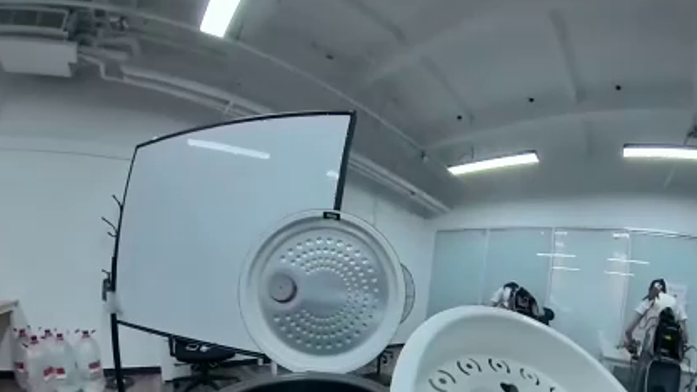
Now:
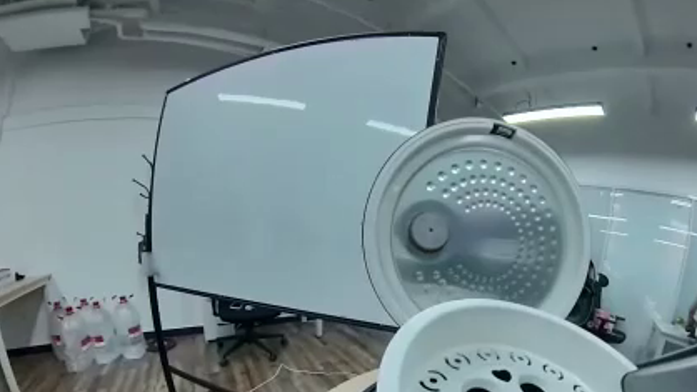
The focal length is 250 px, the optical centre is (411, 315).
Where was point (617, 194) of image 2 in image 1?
[561, 232]
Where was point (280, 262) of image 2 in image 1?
[223, 307]
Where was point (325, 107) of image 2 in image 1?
[262, 179]
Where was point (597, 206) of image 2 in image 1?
[541, 245]
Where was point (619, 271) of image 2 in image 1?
[566, 303]
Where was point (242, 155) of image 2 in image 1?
[196, 215]
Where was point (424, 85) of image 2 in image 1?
[335, 161]
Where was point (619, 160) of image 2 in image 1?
[559, 202]
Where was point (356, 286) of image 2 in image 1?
hidden
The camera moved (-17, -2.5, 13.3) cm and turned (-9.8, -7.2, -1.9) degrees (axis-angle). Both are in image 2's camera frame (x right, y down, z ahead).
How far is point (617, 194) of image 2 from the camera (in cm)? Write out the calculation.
Match in image 1: (561, 232)
Lens distortion: too large to triangulate
Depth ~ 268.6 cm
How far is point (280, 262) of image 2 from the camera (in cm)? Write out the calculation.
Match in image 1: (223, 307)
Lens distortion: too large to triangulate
Depth ~ 71.4 cm
